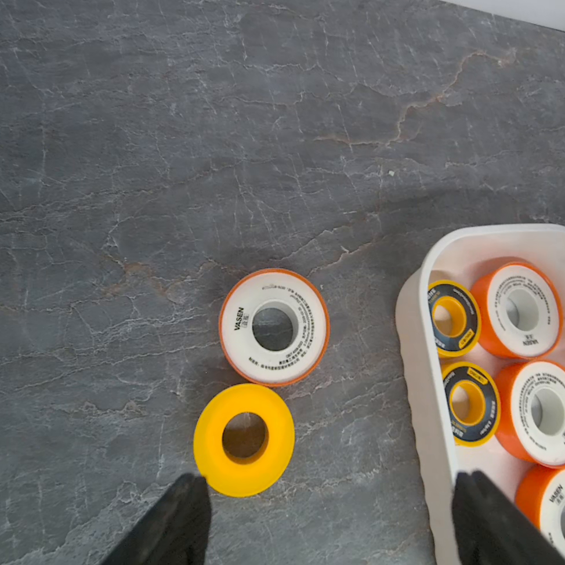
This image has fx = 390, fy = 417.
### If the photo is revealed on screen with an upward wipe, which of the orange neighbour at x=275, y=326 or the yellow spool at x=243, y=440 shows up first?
the yellow spool

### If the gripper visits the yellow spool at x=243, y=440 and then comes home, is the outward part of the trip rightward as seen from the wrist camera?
no

